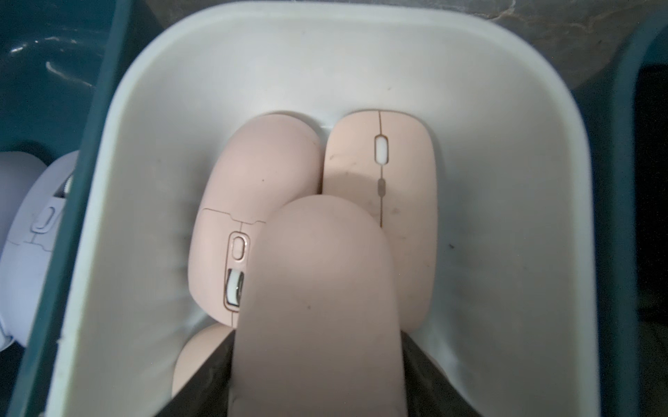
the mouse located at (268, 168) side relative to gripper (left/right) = left
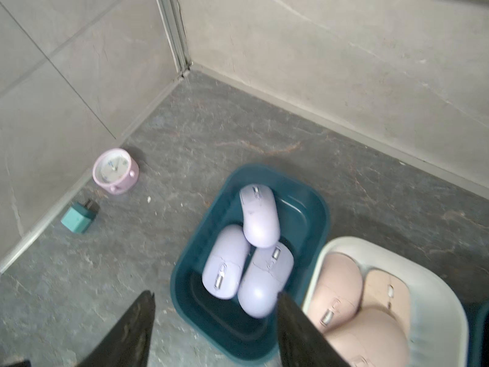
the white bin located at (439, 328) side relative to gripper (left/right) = right
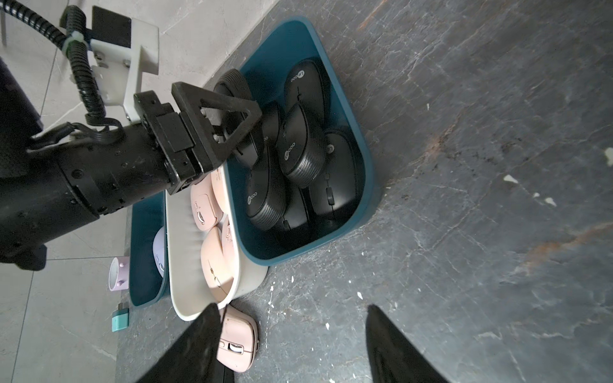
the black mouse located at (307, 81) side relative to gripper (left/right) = right
